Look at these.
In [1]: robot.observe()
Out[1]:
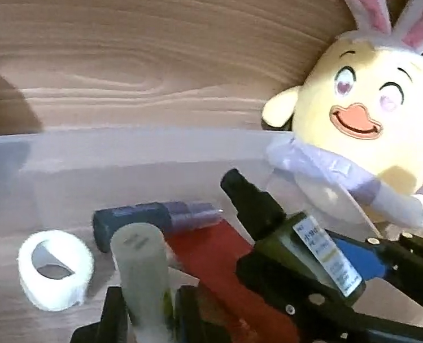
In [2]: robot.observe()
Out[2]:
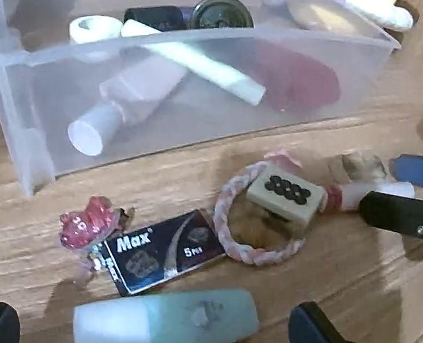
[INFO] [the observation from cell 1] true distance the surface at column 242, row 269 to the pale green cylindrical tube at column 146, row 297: 0.073 m.
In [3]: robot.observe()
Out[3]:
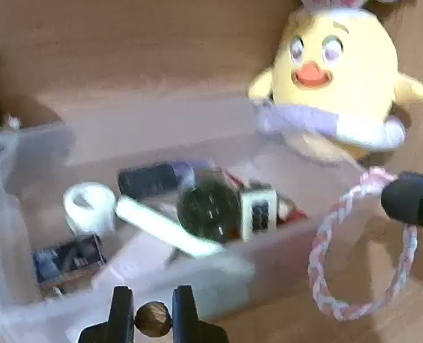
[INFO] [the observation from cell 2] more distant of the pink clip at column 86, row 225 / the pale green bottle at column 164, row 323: The pink clip.
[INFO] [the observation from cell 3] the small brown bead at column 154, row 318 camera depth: 0.115 m.
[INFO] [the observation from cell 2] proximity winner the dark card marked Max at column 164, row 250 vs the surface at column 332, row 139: The dark card marked Max at column 164, row 250.
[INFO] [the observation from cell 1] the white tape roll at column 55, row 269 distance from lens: 0.164 m.
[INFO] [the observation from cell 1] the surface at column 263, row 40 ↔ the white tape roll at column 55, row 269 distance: 0.262 m.
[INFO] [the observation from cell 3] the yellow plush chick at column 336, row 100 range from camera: 0.325 m.
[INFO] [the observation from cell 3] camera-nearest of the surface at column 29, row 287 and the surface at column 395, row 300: The surface at column 29, row 287.
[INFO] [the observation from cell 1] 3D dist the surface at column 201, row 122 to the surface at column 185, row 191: 0.120 m.
